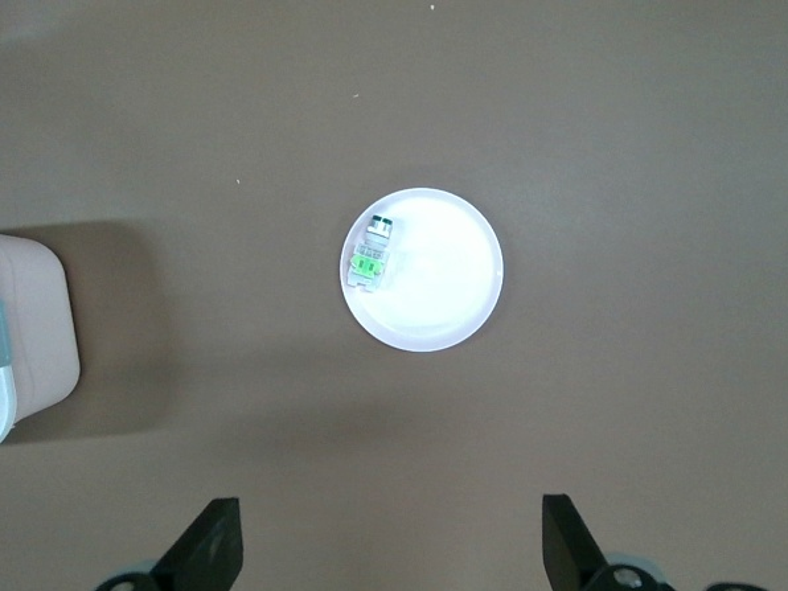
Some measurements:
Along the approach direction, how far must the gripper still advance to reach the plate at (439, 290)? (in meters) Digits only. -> 0.434
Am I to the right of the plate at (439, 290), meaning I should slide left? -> no
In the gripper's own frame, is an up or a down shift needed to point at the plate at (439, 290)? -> up
